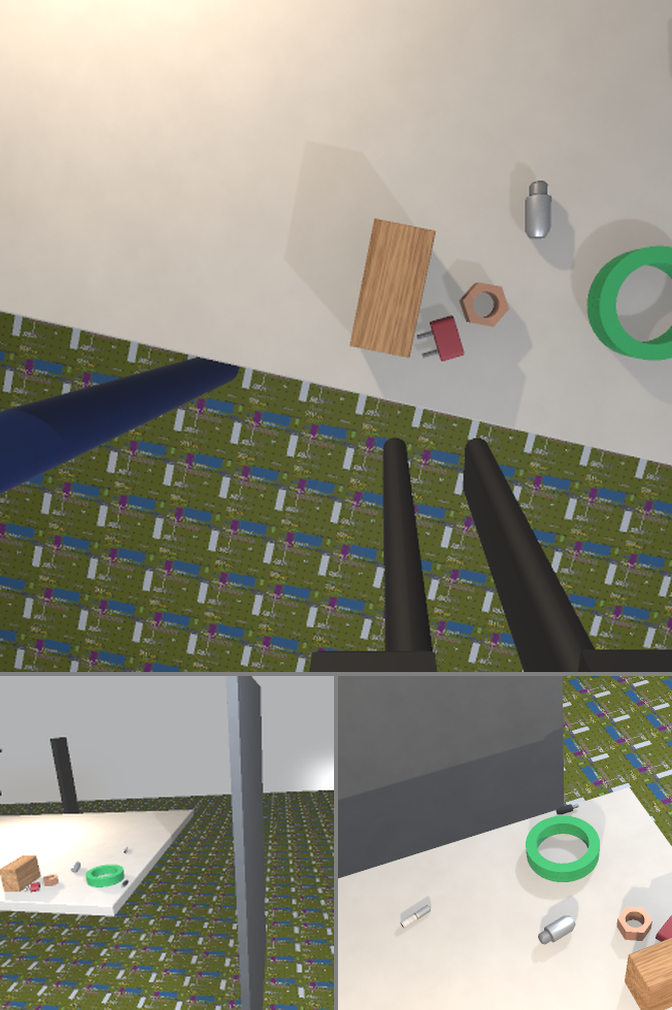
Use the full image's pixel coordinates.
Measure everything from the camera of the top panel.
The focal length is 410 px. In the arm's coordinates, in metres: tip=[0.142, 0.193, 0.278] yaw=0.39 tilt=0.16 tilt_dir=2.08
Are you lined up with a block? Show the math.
Block: at (392, 287)
Going straight down, the gripper lands at: (402, 358)
Gap right in the picture ≈ -0.011 m
Gap up in the picture ≈ 0.067 m
Picture right, in the arm's axes = (cos(yaw), sin(yaw)) = (cos(0.39), sin(0.39)) = (0.925, 0.380)
Picture up, in the arm's axes = (-sin(yaw), cos(yaw)) = (-0.380, 0.925)
Move = gap right × picture right + gap up × picture up = -0.011 × (0.925, 0.380) + 0.067 × (-0.380, 0.925) = (-0.036, 0.058) m
Target = tip + move = (0.142, 0.193) + (-0.036, 0.058) = (0.106, 0.251) m
Length of the move = √((-0.036)² + 0.058²) = 0.068 m
Lined up (within 0.02 m)? 0.068 ≥ 0.02, so no
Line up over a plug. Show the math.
Plug: at (538, 210)
Going straight down, the gripper lands at: (402, 358)
Gap right in the picture ≈ 0.122 m
Gap up in the picture ≈ 0.141 m
Picture right, in the arm's axes = (cos(yaw), sin(yaw)) = (cos(0.39), sin(0.39)) = (0.925, 0.380)
Picture up, in the arm's axes = (-sin(yaw), cos(yaw)) = (-0.380, 0.925)
Move = gap right × picture right + gap up × picture up = 0.122 × (0.925, 0.380) + 0.141 × (-0.380, 0.925) = (0.059, 0.177) m
Target = tip + move = (0.142, 0.193) + (0.059, 0.177) = (0.201, 0.370) m
Length of the move = √(0.059² + 0.177²) = 0.187 m
Already lined up (within 0.02 m)? 0.187 ≥ 0.02, so no
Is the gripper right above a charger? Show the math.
Charger: at (444, 339)
Going straight down, the gripper lands at: (402, 358)
Gap right in the picture ≈ 0.040 m
Gap up in the picture ≈ 0.020 m
Picture right, in the arm's axes = (cos(yaw), sin(yaw)) = (cos(0.39), sin(0.39)) = (0.925, 0.380)
Picture up, in the arm's axes = (-sin(yaw), cos(yaw)) = (-0.380, 0.925)
Move = gap right × picture right + gap up × picture up = 0.040 × (0.925, 0.380) + 0.020 × (-0.380, 0.925) = (0.029, 0.034) m
Target = tip + move = (0.142, 0.193) + (0.029, 0.034) = (0.171, 0.227) m
Length of the move = √(0.029² + 0.034²) = 0.045 m
Lined up (within 0.02 m)? 0.045 ≥ 0.02, so no
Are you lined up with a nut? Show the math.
Nut: at (496, 300)
Going straight down, the gripper lands at: (402, 358)
Gap right in the picture ≈ 0.089 m
Gap up in the picture ≈ 0.059 m
Picture right, in the arm's axes = (cos(yaw), sin(yaw)) = (cos(0.39), sin(0.39)) = (0.925, 0.380)
Picture up, in the arm's axes = (-sin(yaw), cos(yaw)) = (-0.380, 0.925)
Move = gap right × picture right + gap up × picture up = 0.089 × (0.925, 0.380) + 0.059 × (-0.380, 0.925) = (0.060, 0.088) m
Target = tip + move = (0.142, 0.193) + (0.060, 0.088) = (0.202, 0.281) m
Length of the move = √(0.060² + 0.088²) = 0.107 m
Lined up (within 0.02 m)? 0.107 ≥ 0.02, so no
